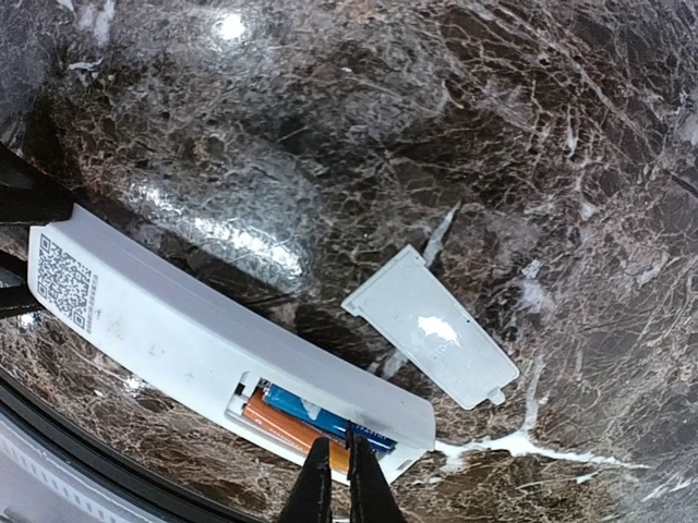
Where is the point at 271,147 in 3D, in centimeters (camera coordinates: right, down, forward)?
(-1.8, -3.1, 9.8)

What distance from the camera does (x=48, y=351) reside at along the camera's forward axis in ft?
0.459

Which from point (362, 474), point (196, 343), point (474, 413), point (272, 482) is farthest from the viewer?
point (272, 482)

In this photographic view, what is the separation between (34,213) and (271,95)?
80mm

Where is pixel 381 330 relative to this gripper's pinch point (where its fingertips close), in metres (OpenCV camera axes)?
(0.013, -0.031, 0.018)

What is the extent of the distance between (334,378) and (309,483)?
0.039m

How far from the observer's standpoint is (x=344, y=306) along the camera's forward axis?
10.9 cm

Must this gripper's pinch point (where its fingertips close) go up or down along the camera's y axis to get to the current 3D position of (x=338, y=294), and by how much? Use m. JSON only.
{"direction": "up", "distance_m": 0.042}

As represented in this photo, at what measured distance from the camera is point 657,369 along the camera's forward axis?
10.9 centimetres

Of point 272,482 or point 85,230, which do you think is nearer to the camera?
point 85,230

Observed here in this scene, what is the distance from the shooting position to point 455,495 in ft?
0.463

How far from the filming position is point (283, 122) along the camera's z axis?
0.095 metres

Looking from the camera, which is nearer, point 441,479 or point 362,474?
point 362,474

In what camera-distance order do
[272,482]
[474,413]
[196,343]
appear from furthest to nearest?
1. [272,482]
2. [474,413]
3. [196,343]

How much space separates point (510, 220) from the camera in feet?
0.319

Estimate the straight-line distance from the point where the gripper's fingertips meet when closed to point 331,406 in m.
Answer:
0.014

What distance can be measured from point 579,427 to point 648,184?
99mm

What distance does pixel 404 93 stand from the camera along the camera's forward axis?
8.9 centimetres

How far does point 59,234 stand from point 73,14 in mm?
77

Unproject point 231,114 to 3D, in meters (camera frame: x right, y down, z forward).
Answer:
(-0.030, -0.041, 0.095)

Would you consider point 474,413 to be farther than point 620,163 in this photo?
Yes

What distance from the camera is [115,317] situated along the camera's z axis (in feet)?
0.326

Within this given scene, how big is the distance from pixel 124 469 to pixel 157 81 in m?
0.200

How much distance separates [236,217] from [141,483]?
174 mm

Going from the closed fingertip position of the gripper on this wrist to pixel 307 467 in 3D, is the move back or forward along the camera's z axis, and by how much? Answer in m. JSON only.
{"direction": "back", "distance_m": 0.018}

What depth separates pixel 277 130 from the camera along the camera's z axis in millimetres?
96

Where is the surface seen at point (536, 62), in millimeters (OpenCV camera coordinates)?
(53, -54, 81)
